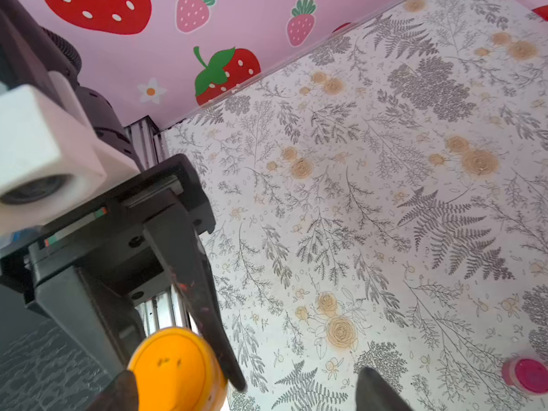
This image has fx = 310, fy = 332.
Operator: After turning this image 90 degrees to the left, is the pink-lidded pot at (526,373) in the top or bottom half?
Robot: top
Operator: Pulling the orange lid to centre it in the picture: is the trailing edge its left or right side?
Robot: left
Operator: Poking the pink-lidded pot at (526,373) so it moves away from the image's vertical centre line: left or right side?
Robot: left
